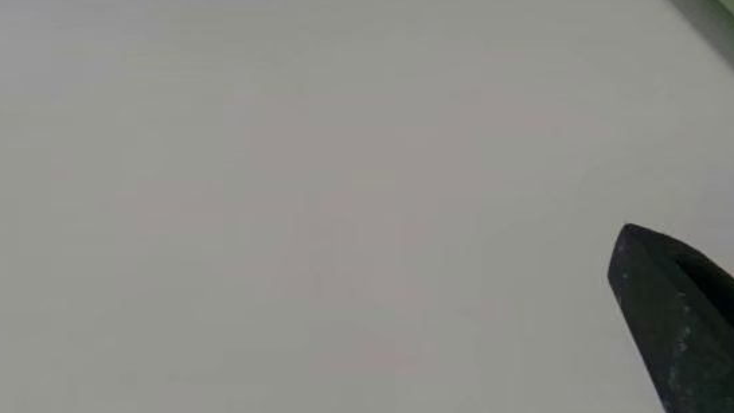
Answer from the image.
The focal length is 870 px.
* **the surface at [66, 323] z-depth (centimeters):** 24.4
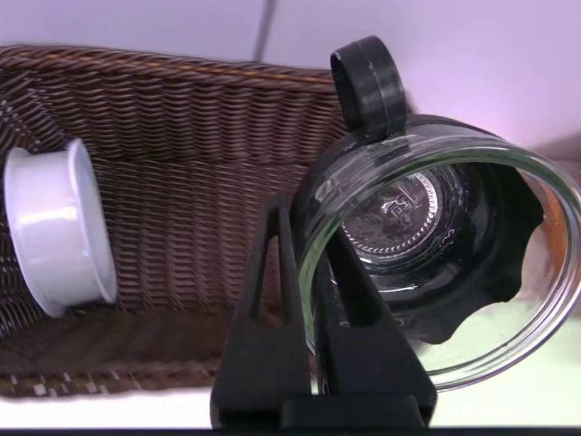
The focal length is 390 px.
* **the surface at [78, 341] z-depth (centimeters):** 23.0
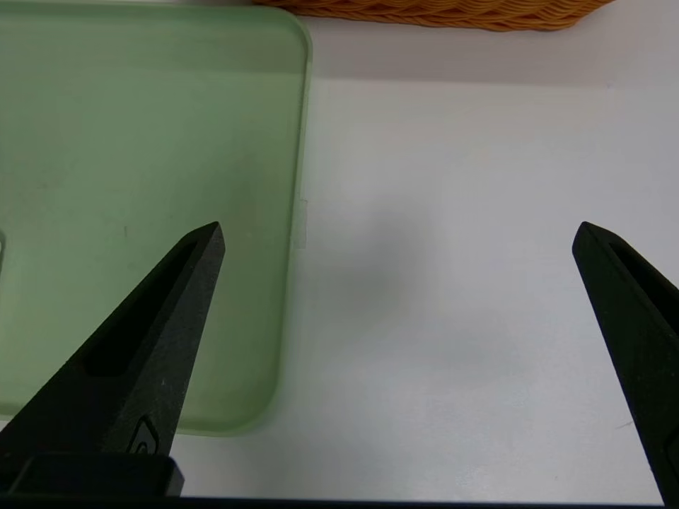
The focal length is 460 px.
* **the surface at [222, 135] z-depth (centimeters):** 30.1
